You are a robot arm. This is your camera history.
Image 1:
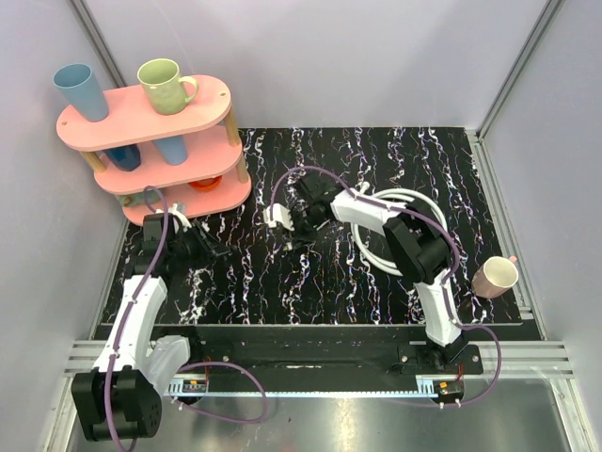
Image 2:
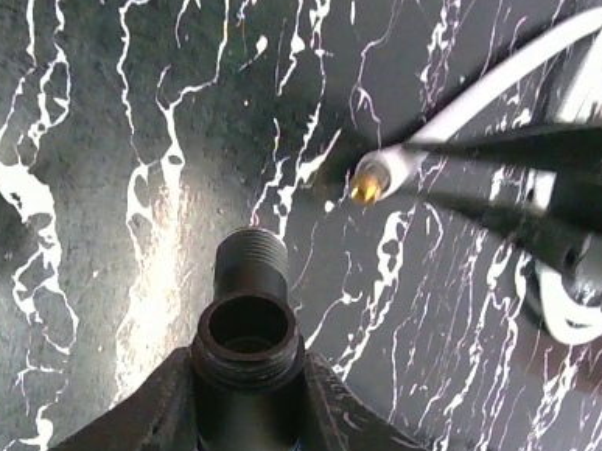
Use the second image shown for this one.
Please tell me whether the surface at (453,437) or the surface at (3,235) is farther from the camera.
Farther: the surface at (453,437)
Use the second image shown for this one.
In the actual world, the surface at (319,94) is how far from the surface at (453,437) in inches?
The distance is about 11.8 in.
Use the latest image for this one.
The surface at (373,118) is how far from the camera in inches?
13.1 in.
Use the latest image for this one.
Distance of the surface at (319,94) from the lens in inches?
Close to 11.9 in.
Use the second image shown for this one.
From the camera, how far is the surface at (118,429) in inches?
3.4 in.
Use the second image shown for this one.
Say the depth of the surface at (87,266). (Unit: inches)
The depth is 9.2 in.
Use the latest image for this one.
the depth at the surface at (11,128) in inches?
Around 8.1 in.
